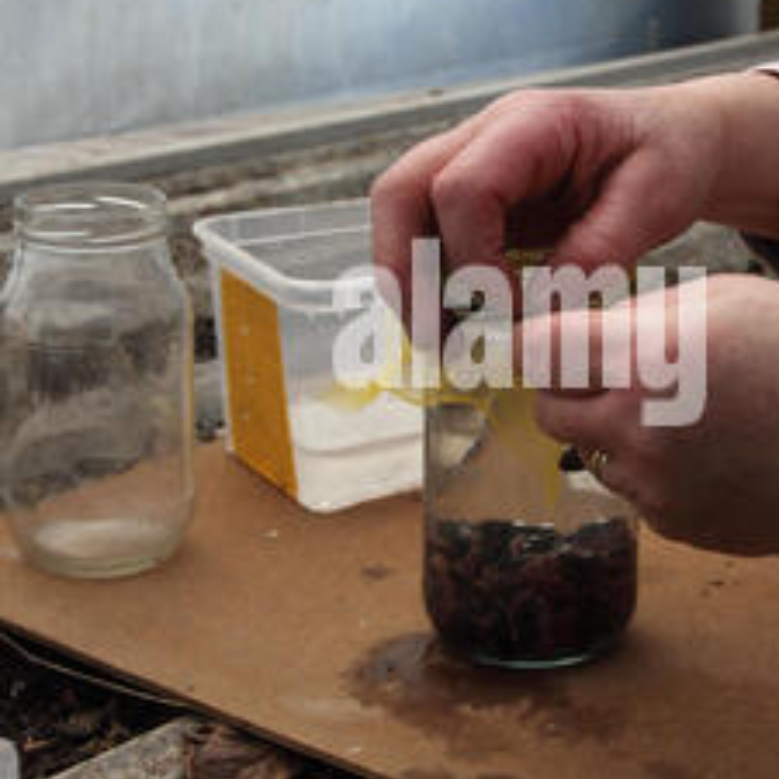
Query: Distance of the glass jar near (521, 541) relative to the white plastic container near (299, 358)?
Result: Roughly 17.4 cm.
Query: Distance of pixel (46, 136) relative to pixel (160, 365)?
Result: Roughly 24.6 cm.
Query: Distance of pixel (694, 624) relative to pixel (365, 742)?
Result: Roughly 15.1 cm.
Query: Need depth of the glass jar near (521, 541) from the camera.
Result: Its depth is about 93.1 cm.
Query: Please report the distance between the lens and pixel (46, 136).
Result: Close to 124.6 cm.
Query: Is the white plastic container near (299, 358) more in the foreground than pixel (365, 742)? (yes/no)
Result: no
